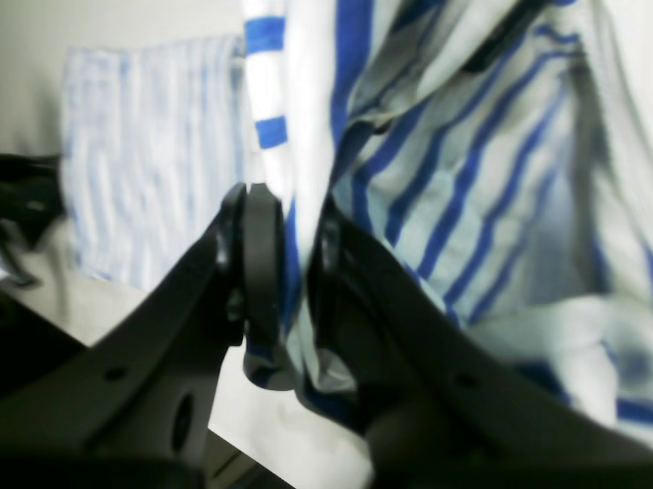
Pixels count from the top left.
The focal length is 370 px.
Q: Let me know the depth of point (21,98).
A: It's about 37.8 centimetres away.
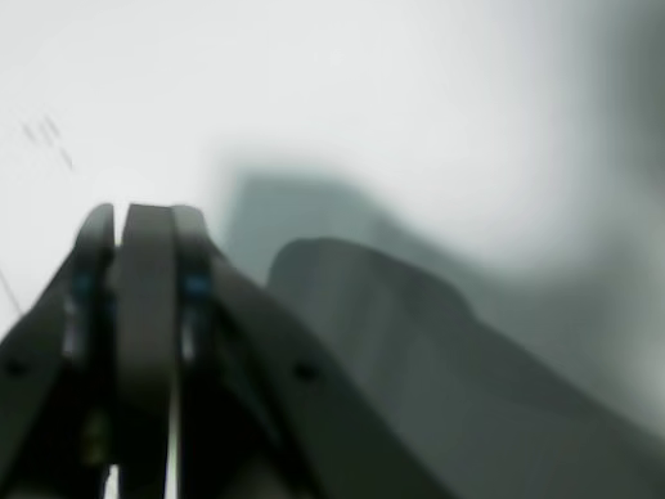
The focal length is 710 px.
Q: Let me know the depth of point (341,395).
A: It's about 7.9 centimetres away.
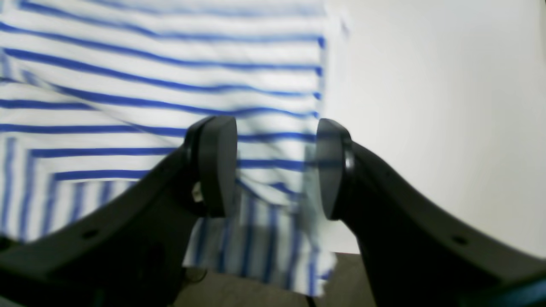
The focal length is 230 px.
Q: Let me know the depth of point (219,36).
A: It's about 18.5 centimetres away.
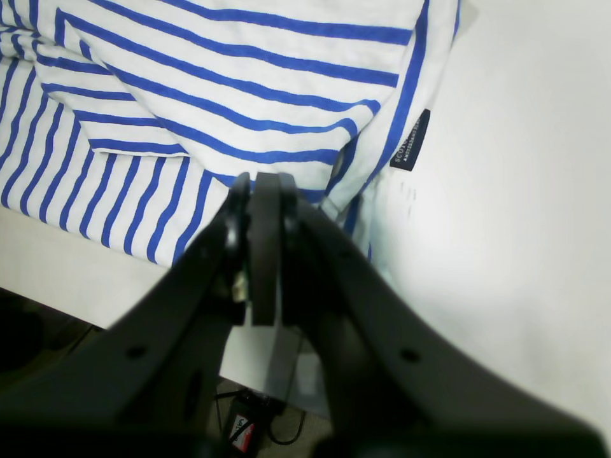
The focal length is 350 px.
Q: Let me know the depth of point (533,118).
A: It's about 17.9 centimetres away.
